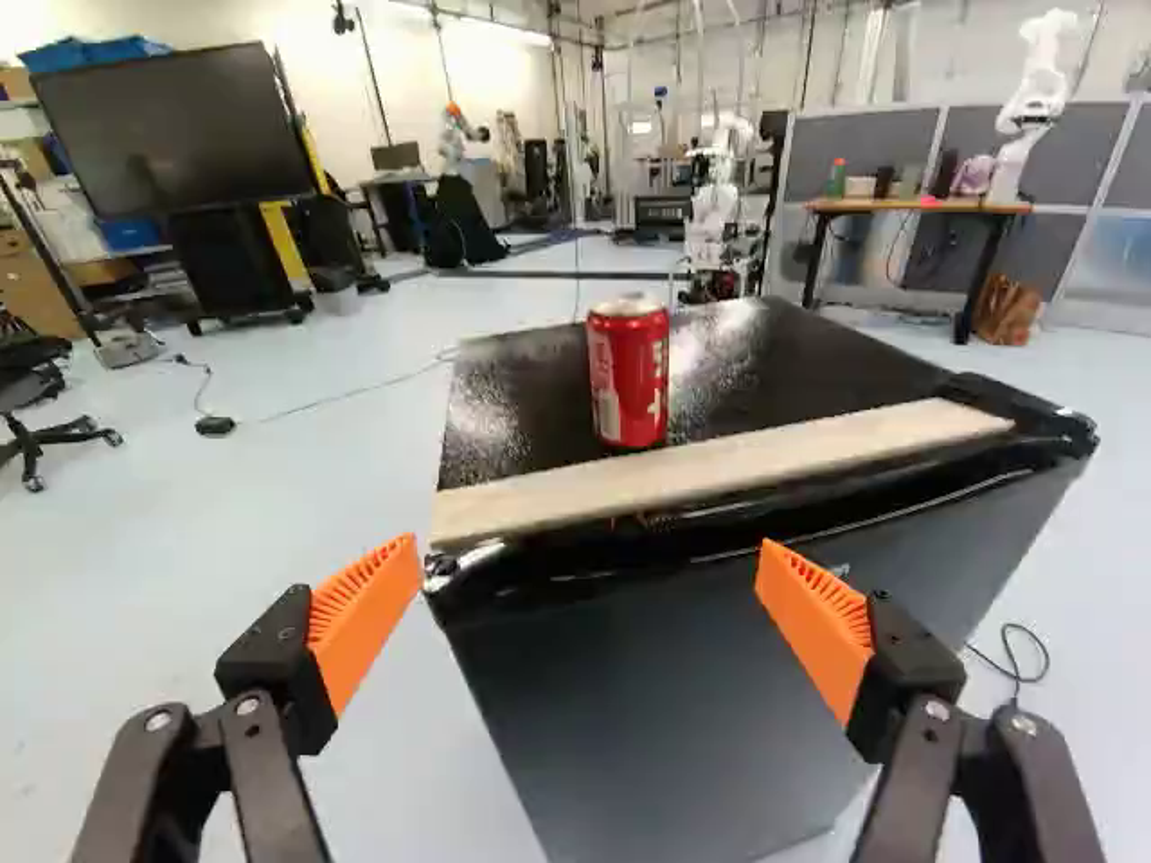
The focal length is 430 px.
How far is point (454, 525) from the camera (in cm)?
28.7
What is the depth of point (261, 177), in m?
2.85
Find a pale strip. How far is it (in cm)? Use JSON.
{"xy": [720, 473], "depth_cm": 29.9}
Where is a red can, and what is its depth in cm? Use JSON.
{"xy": [626, 373], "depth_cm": 31.0}
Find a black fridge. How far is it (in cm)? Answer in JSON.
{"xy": [669, 720], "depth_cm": 37.6}
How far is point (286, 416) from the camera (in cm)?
217.5
